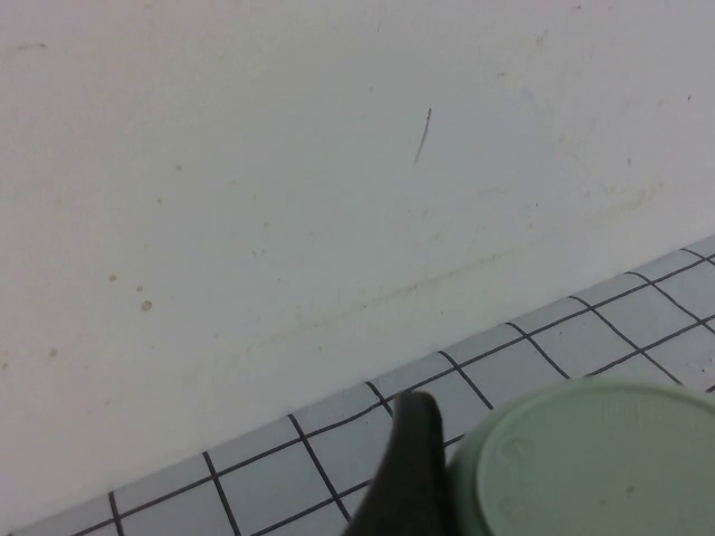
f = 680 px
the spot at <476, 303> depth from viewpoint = 43 cm
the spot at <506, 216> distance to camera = 39 cm
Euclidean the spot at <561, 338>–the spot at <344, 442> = 16 cm
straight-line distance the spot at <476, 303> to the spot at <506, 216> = 6 cm
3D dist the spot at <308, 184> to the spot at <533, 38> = 13 cm
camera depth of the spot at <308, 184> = 32 cm
